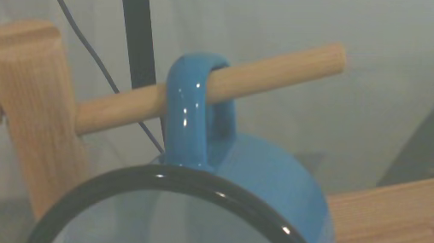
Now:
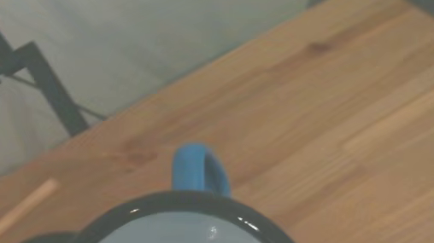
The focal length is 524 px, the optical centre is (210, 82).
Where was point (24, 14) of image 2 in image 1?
[155, 52]
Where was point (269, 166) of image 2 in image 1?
out of view
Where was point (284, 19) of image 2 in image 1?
[377, 147]
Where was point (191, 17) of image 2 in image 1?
[298, 113]
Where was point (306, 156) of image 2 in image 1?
out of view
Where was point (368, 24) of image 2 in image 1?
out of view
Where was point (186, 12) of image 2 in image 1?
[297, 106]
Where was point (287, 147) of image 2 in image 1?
out of view
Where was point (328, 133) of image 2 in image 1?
out of view
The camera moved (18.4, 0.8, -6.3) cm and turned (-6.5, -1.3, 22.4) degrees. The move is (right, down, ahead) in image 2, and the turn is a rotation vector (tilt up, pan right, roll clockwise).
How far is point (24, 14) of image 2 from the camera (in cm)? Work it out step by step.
Same point in image 1: (155, 52)
Lens distortion: small
Corrected for the turn = (155, 52) rotated by (6.5, 1.3, -22.4) degrees = (147, 15)
Parallax in x = 147 - 24 = 123 px
Pixels from centre = 147 - 210 = -63 px
Depth = (focal length * move right - pixels from centre * move ahead) / parallax = (524 * 18.4 - (-63) * (-6.3)) / 123 = (9641.6 - 396.9) / 123 = 9244.7 / 123 = 75.2 cm
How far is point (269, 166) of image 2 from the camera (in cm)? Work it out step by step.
Same point in image 1: out of view, so can't triangulate
Estimated depth: about 48.3 cm
